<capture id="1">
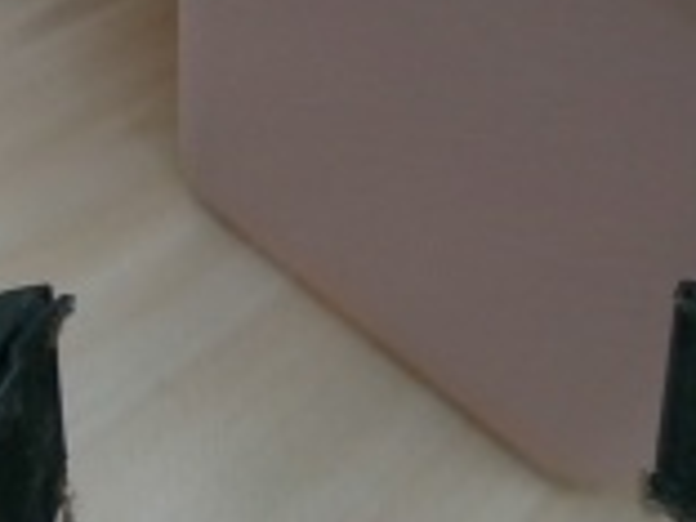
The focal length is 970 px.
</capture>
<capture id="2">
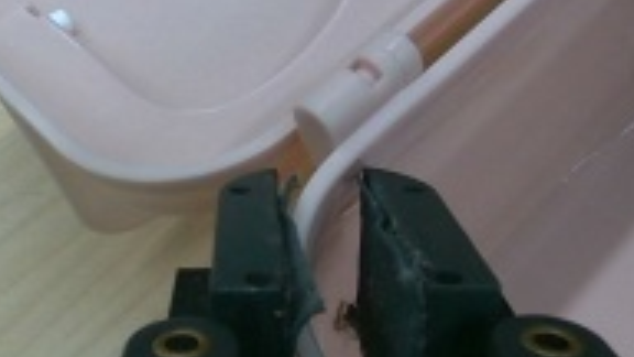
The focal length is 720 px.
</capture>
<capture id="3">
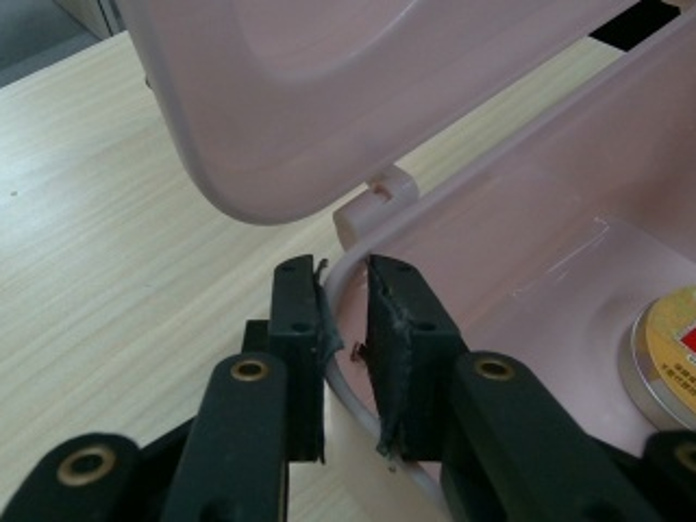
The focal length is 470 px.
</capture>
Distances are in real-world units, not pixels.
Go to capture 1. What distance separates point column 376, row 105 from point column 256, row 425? Straight line: 7.9 cm.
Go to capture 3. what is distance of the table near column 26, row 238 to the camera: Estimated at 26.0 cm.
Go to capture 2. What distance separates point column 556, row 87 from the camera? Point column 556, row 87 sits about 18.1 cm away.
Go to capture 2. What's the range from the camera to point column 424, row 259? That's 8.2 cm.
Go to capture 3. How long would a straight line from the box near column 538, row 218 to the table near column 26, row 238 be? Estimated: 27.4 cm.
